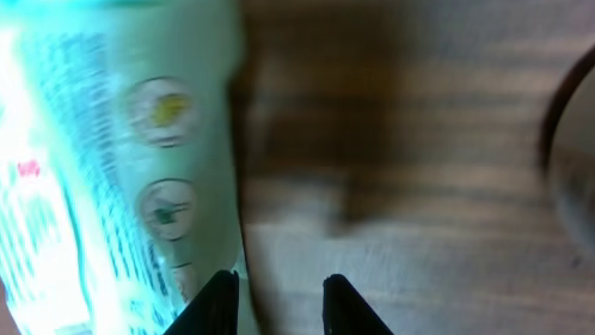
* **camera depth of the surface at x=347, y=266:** 115 mm
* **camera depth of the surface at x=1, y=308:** 137 mm
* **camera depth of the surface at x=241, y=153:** 105 mm
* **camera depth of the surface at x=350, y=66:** 94 mm
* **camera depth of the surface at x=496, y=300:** 114 mm
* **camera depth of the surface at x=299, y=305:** 122 mm
